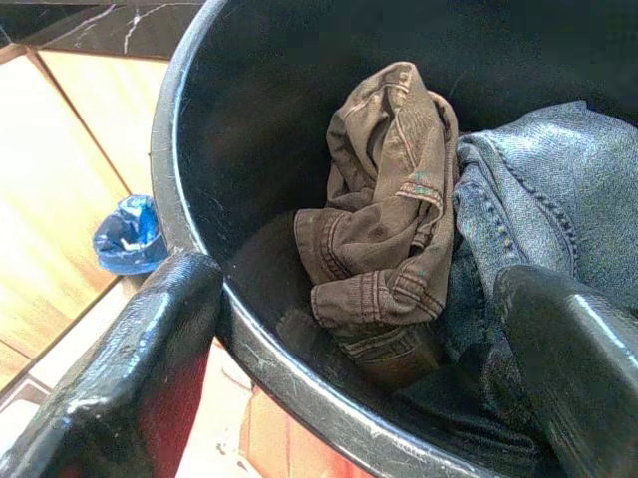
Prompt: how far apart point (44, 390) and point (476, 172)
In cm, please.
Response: 107.6 cm

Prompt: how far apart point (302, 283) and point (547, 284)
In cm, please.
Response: 17.3 cm

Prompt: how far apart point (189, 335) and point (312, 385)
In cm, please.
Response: 3.2 cm

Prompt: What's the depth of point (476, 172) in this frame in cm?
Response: 26.0 cm

